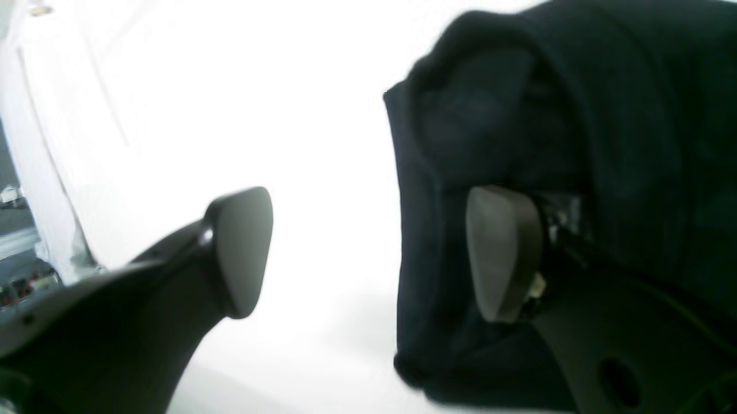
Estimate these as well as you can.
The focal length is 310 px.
Is the point at (627, 48) out past 22cm from the camera?
No
